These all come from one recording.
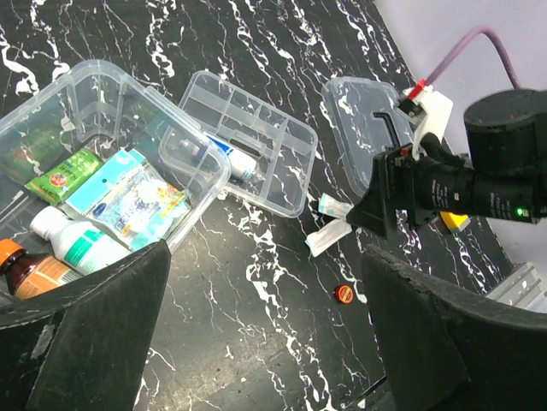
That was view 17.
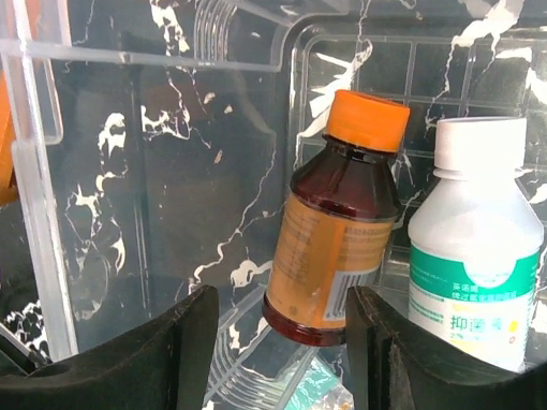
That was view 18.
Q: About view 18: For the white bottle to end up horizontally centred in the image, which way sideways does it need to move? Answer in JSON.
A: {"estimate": "left"}
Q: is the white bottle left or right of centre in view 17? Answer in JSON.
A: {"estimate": "left"}
